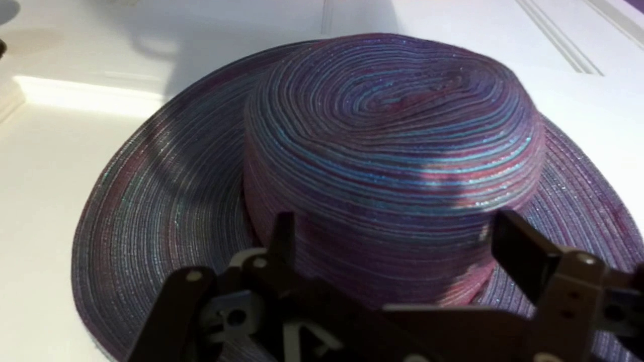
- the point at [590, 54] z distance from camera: 51.7 cm
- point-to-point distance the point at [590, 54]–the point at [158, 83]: 56.4 cm
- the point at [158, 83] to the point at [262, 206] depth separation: 17.8 cm
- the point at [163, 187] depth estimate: 21.8 cm
